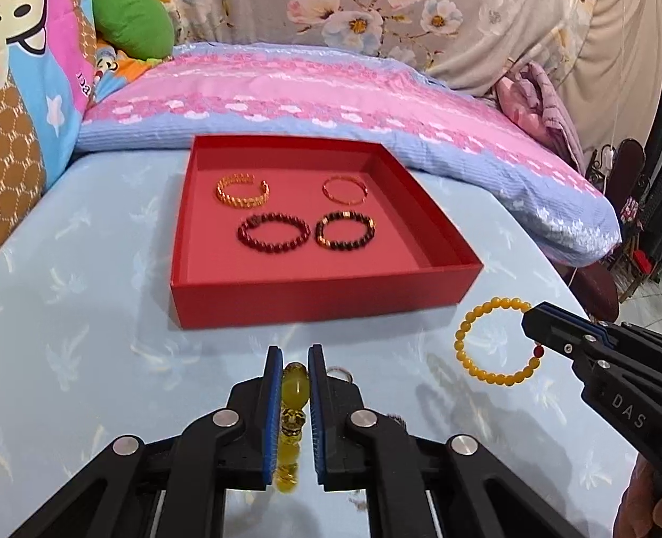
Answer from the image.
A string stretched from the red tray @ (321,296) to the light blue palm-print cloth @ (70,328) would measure 19 centimeters.
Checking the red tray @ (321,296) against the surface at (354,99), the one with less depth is the red tray @ (321,296).
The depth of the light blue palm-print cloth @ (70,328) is 19 centimeters.
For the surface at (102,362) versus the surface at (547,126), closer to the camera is the surface at (102,362).
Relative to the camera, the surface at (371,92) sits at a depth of 72 centimeters.
